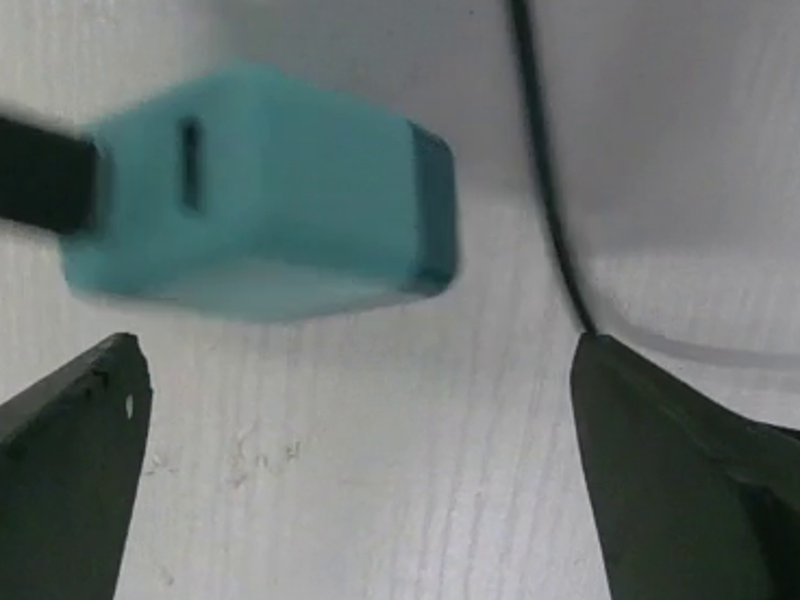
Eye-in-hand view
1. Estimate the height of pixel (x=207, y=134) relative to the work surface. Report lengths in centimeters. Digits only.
5.1
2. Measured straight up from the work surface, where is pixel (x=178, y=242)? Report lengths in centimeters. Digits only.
5.6
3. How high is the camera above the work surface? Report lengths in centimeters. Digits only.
15.1
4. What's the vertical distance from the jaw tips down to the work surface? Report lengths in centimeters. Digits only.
2.7
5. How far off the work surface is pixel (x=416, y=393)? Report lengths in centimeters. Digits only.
0.0
